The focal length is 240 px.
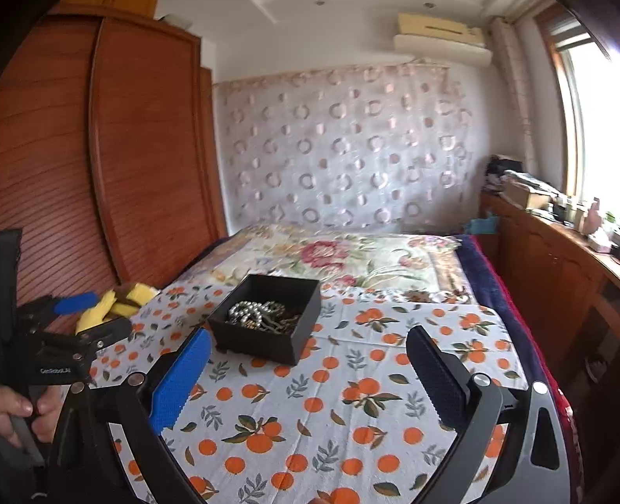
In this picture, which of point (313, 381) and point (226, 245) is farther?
point (226, 245)

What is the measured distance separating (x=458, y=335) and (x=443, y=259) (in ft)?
3.011

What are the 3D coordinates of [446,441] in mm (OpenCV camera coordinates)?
(140, 191, 158)

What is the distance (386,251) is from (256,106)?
1790mm

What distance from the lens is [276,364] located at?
0.290m

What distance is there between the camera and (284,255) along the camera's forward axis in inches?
49.37

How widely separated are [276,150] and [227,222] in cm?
93.9

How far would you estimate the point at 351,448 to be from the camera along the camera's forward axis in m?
0.175

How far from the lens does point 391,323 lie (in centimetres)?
34.5

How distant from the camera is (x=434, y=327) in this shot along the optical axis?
0.321 meters

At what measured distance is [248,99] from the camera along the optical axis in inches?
75.58

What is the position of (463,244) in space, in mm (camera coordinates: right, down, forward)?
(877, -49, 1174)

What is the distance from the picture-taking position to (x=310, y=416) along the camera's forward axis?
0.217m

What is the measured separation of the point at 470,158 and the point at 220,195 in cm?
244.2

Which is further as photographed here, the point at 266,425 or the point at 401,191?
the point at 401,191

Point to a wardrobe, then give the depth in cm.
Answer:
(115,155), 68.1 cm

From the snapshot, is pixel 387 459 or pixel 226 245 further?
pixel 226 245

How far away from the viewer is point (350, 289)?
0.923 m
